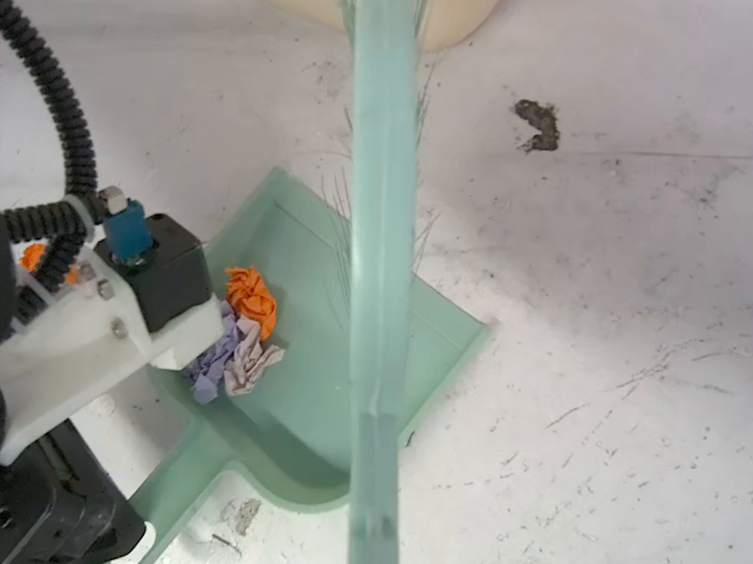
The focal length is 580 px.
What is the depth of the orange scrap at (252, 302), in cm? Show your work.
True size ≈ 3.9 cm
Endpoints: (232, 268), (271, 333)
Size in pixels = √((271 - 232)² + (333 - 268)²) = 76 px
Distance from the camera = focal length · true size / size in pixels = 580 · 3.9 / 76 = 29.8 cm
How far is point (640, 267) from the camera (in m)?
0.28
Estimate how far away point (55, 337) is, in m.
0.20
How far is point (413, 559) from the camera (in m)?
0.28
